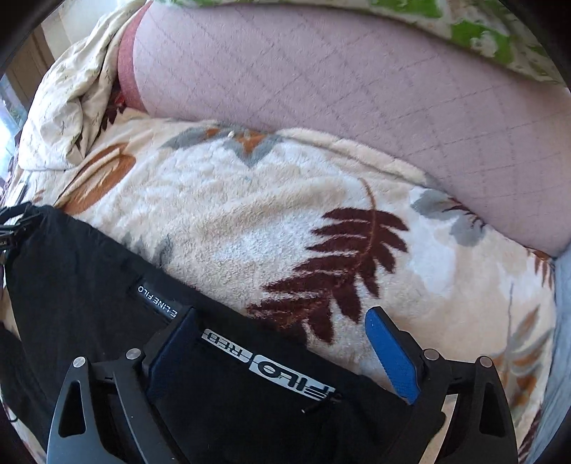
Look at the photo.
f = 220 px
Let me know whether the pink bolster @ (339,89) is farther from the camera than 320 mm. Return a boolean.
False
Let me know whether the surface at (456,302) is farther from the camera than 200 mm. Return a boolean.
False
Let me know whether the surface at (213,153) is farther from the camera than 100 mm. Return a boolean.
True
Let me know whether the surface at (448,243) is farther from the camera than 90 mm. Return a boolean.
True
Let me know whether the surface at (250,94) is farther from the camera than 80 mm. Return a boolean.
True
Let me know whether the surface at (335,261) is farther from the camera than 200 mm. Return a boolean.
False
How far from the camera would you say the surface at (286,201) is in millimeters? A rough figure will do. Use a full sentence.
In camera coordinates, the surface at (286,201) has a depth of 147 mm.
